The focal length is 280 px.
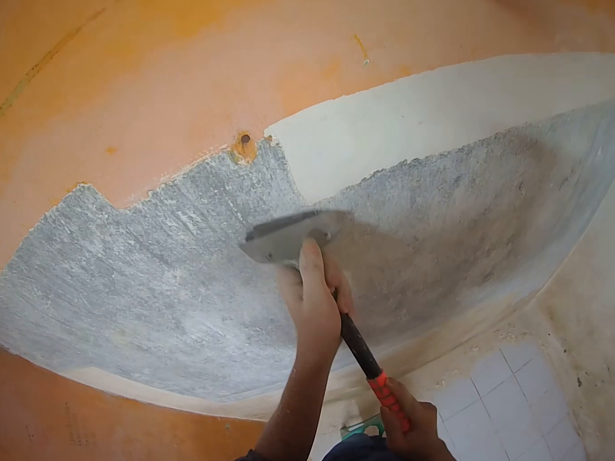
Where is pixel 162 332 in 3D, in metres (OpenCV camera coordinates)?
(-0.240, 0.167, 0.390)

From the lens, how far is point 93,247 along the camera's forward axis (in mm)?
235

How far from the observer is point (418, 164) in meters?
0.289

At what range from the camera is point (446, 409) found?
143.0 centimetres

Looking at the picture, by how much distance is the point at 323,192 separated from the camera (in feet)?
0.925

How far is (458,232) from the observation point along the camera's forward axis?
421 mm

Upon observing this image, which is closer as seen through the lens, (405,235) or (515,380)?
(405,235)

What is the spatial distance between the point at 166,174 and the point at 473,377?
7.188 ft

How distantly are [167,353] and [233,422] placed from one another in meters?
0.930

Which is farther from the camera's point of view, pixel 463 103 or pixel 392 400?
pixel 392 400

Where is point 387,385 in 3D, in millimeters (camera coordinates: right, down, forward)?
(93, 178, 274)

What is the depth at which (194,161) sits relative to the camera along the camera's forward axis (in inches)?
8.55

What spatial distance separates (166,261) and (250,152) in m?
0.162

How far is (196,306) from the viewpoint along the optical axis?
36.3 centimetres

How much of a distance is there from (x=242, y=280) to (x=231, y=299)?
1.78 inches

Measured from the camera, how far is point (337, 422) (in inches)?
59.89

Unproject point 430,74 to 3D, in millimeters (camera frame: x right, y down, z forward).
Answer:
(114, -145, 208)

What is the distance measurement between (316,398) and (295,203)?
239 mm

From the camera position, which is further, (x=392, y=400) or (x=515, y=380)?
(x=515, y=380)

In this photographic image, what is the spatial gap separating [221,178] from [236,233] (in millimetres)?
72

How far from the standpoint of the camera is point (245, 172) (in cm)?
23.9

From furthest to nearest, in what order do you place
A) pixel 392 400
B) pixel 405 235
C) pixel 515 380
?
pixel 515 380
pixel 405 235
pixel 392 400

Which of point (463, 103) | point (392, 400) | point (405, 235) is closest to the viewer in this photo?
point (463, 103)
